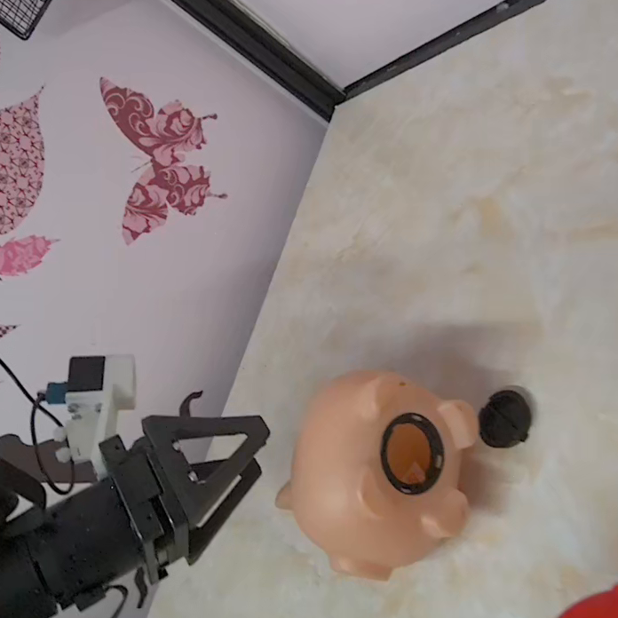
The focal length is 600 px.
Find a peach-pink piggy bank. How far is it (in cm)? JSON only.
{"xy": [374, 497], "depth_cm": 33.2}
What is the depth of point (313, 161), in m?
0.82
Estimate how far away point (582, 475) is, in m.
0.33
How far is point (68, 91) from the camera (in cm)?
67.4
